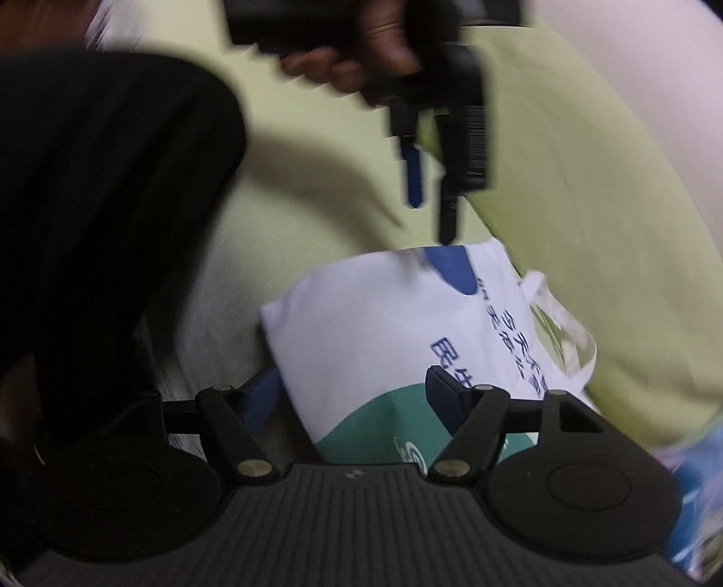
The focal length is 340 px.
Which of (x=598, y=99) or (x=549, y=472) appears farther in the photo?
(x=598, y=99)

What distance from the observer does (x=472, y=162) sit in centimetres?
15.2

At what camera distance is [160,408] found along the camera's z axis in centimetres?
7.5

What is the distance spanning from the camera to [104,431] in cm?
5.8

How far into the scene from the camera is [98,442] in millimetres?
54

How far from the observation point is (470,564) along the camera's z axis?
0.117 ft

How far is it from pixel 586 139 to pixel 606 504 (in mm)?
621

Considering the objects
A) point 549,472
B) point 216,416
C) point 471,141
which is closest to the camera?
point 549,472

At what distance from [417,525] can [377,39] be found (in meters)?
0.197

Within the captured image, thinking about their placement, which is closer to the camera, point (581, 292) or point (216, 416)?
point (216, 416)

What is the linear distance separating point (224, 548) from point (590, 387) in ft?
2.296

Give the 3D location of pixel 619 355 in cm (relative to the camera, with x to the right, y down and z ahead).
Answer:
(46.5, 9.7, 47.6)

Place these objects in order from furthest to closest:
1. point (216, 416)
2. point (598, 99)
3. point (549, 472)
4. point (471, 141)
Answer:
1. point (598, 99)
2. point (471, 141)
3. point (216, 416)
4. point (549, 472)

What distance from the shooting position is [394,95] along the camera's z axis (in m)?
0.171

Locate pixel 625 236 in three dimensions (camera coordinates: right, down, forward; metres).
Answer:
(0.453, -0.115, 0.446)

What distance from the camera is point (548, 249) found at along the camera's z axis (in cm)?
53.5

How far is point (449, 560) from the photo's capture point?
0.122ft

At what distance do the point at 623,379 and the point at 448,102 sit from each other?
1.983ft

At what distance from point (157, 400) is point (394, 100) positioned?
19.4 centimetres

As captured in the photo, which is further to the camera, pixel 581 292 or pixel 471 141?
pixel 581 292

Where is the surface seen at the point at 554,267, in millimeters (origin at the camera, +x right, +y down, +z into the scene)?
(343, -63, 534)

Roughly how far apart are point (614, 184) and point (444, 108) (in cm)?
49.6

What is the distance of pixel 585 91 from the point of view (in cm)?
41.4
